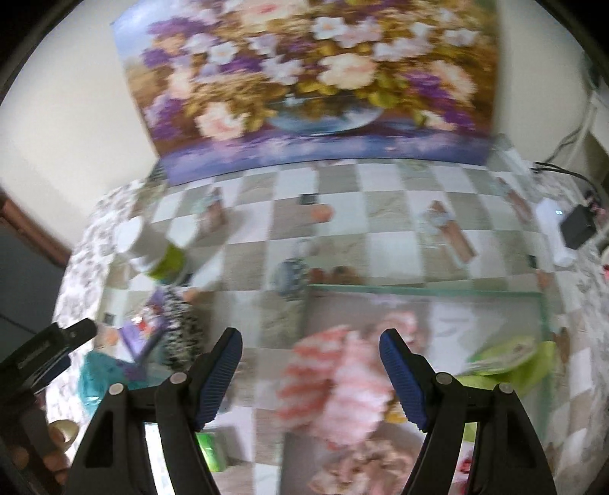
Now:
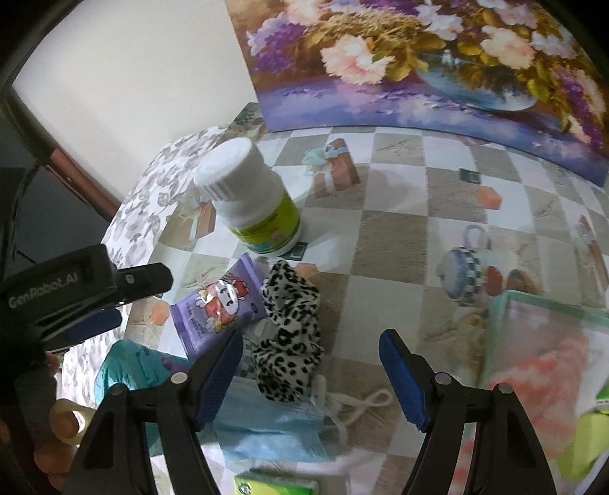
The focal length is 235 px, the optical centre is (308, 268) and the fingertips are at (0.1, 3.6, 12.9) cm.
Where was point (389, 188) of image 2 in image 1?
[244, 224]
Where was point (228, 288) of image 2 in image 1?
[149, 310]
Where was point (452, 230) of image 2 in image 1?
[286, 246]
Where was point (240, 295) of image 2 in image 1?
[157, 313]
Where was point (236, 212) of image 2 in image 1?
[143, 263]
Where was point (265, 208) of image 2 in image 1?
[157, 258]
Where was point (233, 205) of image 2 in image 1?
[140, 259]
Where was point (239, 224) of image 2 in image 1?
[145, 270]
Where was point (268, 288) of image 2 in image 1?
[165, 306]
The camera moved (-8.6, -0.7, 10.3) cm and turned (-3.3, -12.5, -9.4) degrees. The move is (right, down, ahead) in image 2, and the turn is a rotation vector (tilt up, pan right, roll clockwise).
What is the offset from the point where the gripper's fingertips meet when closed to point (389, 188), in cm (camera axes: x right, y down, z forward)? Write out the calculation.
Same point in image 1: (244, 224)
Lens distortion: too large to triangulate
Depth ≈ 21.1 cm
Right of the camera ≈ 8.0 cm
Down from the camera ≈ -7.8 cm
From the fingertips = (right, down, depth) - fingertips = (8.0, -7.8, 21.1) - (0.1, 3.6, 12.9) = (7.9, -11.4, 8.2) cm
Between the fingers? no
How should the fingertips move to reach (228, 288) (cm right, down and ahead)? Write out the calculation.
Same point in image 1: (149, 310)
Lens distortion: too large to triangulate
Depth ≈ 19.2 cm
Right of the camera ≈ -6.9 cm
Down from the camera ≈ 1.7 cm
From the fingertips = (right, down, depth) - fingertips = (-6.9, 1.7, 19.2) - (0.1, 3.6, 12.9) = (-7.0, -1.9, 6.3) cm
Between the fingers? no
